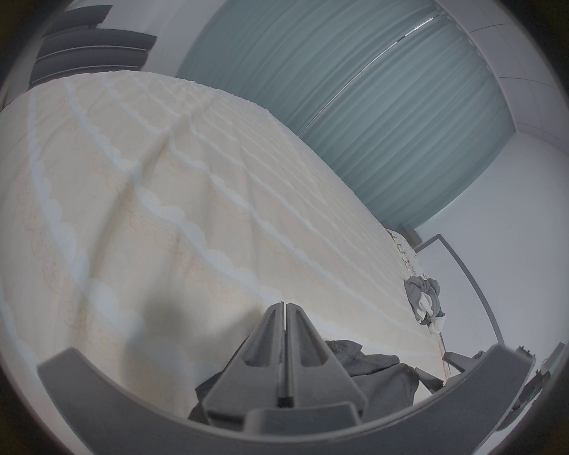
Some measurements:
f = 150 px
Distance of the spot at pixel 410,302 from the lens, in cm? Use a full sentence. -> The camera is separated from the spot at pixel 410,302 by 48.4 centimeters.
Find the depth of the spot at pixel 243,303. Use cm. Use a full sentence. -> The distance from the camera to the spot at pixel 243,303 is 11.1 centimeters.
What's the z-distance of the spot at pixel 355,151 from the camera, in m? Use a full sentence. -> The spot at pixel 355,151 is at a depth of 1.285 meters.
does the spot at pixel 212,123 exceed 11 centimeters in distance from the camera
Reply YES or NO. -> YES.
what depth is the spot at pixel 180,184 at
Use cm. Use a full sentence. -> Measured from the camera, the spot at pixel 180,184 is 12.9 centimeters away.
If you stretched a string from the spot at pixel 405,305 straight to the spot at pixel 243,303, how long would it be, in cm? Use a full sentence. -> The distance of the spot at pixel 405,305 from the spot at pixel 243,303 is about 59.7 centimeters.
